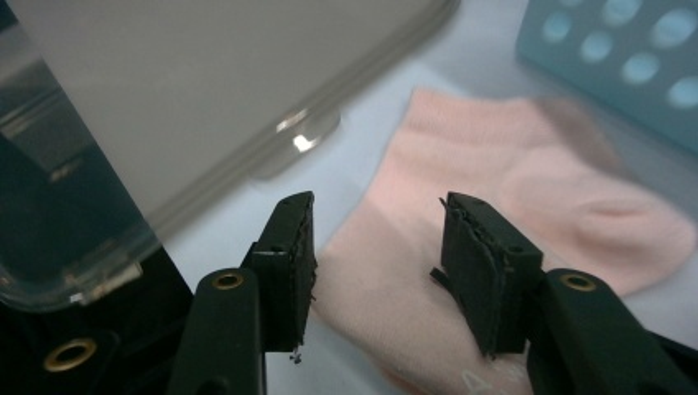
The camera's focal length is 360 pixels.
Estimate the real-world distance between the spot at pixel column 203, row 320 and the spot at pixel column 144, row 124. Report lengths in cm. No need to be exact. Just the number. 13
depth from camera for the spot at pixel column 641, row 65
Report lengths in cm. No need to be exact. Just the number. 11
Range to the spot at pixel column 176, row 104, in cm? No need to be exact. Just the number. 16
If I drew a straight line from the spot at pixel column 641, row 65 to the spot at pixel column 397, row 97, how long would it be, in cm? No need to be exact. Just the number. 8
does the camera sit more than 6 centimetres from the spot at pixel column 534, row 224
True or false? true
